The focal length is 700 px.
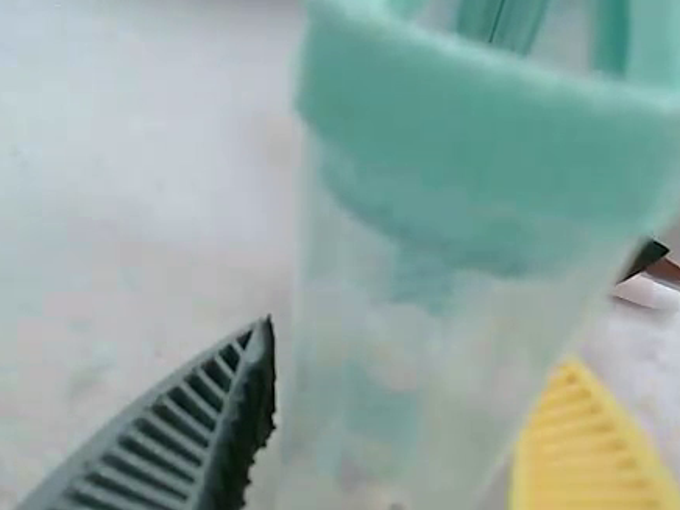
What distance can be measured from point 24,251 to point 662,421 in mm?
261

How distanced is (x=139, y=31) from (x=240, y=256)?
0.589 ft

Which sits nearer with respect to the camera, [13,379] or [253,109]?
[13,379]

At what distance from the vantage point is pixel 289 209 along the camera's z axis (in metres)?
0.322

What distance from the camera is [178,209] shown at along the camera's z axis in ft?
1.037

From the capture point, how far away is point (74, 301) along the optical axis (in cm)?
27.9

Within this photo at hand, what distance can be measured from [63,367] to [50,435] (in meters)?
0.027

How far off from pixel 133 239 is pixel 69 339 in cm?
5.3

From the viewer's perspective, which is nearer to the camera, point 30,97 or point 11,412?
point 11,412

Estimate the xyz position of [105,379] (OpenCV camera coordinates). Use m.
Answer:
(-0.086, 0.046, 0.260)

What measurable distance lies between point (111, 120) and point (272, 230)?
0.357 ft

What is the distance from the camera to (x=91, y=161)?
0.331 meters

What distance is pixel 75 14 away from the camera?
40.5 cm

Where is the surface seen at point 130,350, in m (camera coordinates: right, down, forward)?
(-0.080, 0.036, 0.268)

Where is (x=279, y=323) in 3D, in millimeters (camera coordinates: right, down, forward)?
(-24, 27, 282)

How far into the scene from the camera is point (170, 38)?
39.9cm

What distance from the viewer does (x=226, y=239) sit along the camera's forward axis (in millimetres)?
307

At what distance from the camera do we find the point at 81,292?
28.3 cm

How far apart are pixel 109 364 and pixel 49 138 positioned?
13.5 cm

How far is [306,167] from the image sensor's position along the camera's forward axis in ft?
1.119
